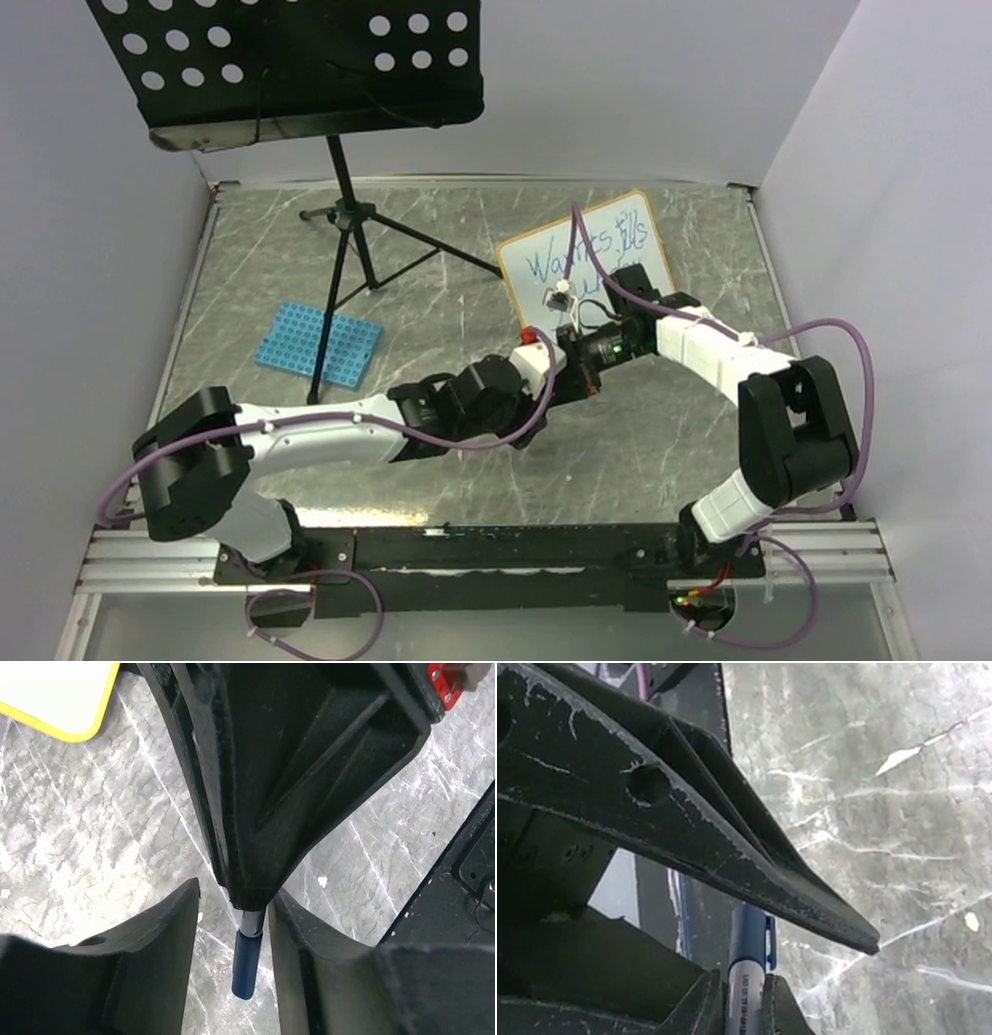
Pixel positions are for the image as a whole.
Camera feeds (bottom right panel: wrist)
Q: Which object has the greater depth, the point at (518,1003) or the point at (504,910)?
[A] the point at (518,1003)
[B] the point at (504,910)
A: B
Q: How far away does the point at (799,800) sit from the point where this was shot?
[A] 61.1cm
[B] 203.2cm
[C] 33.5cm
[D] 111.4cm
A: C
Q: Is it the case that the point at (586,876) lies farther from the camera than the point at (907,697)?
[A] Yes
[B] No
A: B
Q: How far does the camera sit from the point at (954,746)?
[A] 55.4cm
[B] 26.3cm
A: B
